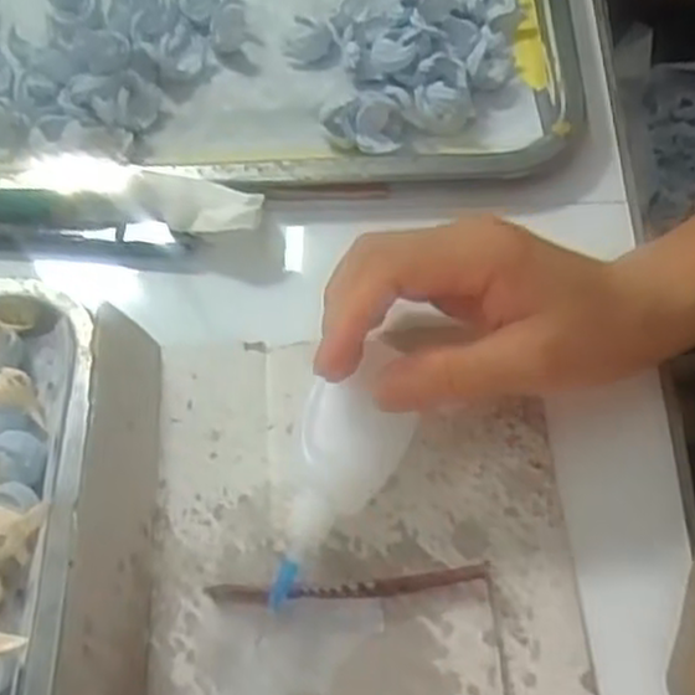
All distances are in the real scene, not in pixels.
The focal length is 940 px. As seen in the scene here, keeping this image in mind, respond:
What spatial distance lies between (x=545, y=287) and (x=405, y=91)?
15.6 cm

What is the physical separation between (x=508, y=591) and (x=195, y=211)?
0.673ft

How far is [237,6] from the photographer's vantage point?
480 millimetres

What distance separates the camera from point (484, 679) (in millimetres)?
329

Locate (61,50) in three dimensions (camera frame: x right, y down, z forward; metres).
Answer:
(-0.146, -0.152, 0.469)

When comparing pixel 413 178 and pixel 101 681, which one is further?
pixel 413 178

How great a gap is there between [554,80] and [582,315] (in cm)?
16.6

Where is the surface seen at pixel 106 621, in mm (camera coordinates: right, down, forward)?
(-80, 91, 315)

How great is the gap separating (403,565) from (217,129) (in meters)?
0.230

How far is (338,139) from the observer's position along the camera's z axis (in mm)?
439

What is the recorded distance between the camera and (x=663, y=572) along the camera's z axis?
34.6cm

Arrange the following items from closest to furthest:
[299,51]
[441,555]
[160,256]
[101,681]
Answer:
[101,681] < [441,555] < [160,256] < [299,51]

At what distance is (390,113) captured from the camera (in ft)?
1.432

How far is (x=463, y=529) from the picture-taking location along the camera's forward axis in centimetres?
35.9

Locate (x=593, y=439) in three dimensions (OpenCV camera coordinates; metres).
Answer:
(0.095, 0.035, 0.370)

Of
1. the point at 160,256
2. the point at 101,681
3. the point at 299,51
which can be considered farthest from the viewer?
the point at 299,51

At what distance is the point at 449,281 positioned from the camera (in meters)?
0.331

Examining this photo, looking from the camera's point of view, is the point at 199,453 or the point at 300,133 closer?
the point at 199,453

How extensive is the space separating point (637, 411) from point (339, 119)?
0.622ft

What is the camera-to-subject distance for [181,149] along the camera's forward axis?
445mm

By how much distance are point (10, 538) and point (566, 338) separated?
0.693ft

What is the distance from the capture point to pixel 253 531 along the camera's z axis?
360mm

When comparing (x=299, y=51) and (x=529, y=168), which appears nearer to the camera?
(x=529, y=168)
